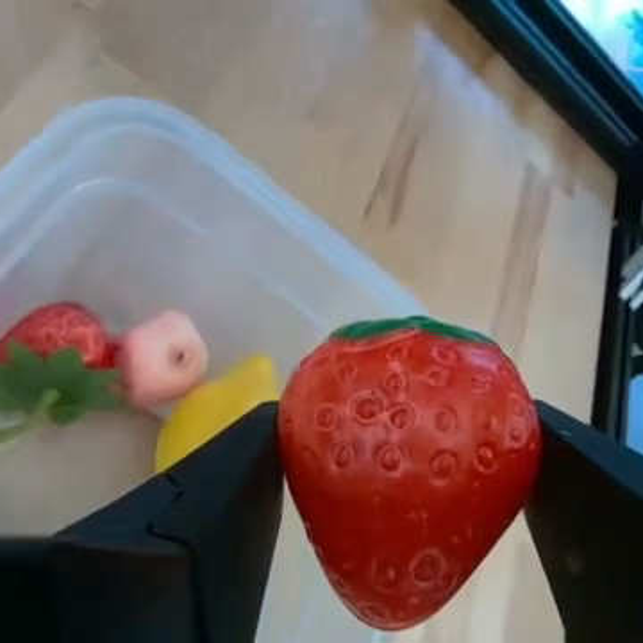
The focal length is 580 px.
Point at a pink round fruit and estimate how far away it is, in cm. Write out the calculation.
Position in the image: (165, 350)
Edges: (124, 381), (202, 338)
Apparent size = √((202 − 124)² + (381 − 338)²) = 89 px
Real size ≈ 2.8 cm
Depth = focal length × real size / apparent size = 580 × 2.8 / 89 = 18.2 cm
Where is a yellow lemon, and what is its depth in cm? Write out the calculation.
Position in the image: (208, 409)
Edges: (158, 443), (274, 369)
Apparent size = √((274 − 158)² + (443 − 369)²) = 138 px
Real size ≈ 4.4 cm
Depth = focal length × real size / apparent size = 580 × 4.4 / 138 = 18.5 cm
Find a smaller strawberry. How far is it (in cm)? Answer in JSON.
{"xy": [54, 336], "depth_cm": 16.7}
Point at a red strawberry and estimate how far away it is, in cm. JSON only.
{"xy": [408, 459], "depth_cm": 7.9}
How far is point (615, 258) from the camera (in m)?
0.392
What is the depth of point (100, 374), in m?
0.174
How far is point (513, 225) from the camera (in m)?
0.342
